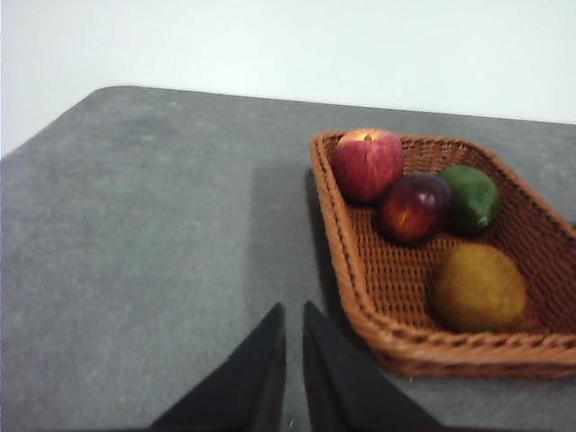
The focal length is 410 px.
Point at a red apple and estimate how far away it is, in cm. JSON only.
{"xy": [369, 164], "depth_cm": 37.9}
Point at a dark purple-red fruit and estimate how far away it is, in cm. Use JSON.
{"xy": [413, 207], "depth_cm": 33.5}
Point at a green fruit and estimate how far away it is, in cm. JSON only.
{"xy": [470, 199], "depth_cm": 36.0}
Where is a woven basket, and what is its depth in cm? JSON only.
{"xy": [360, 298], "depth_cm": 22.5}
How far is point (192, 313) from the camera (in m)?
0.287
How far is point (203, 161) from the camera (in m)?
0.487
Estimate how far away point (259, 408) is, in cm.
8.2
